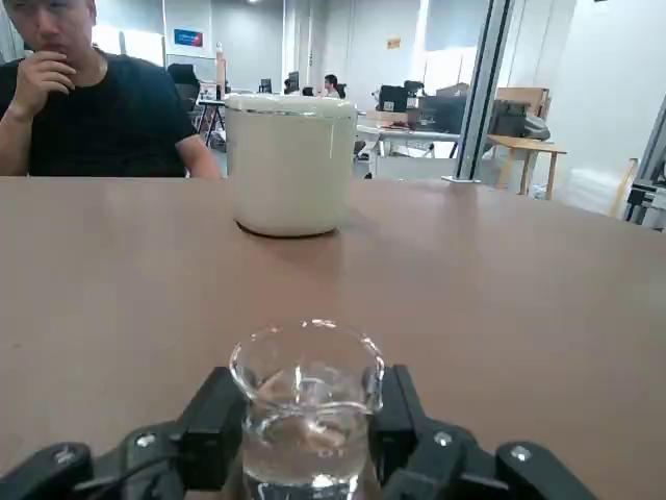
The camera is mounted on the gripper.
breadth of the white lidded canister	13 cm
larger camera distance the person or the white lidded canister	the person
